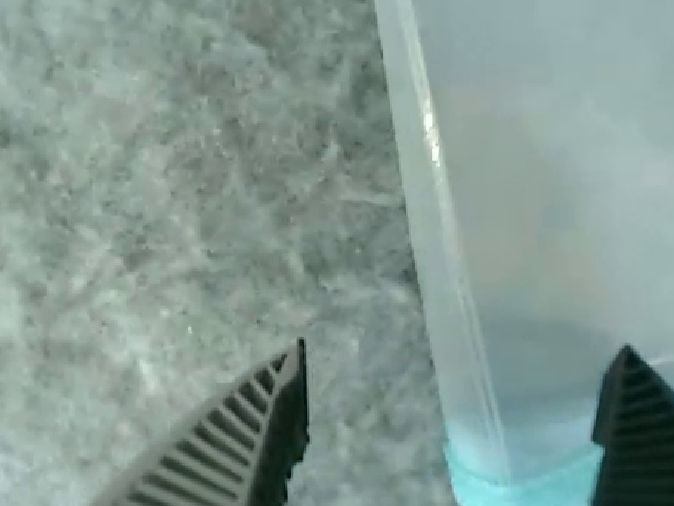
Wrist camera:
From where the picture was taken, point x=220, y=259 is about 13 cm away.
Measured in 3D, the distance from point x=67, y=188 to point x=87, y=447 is 5 cm.
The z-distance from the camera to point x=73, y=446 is 15 cm.
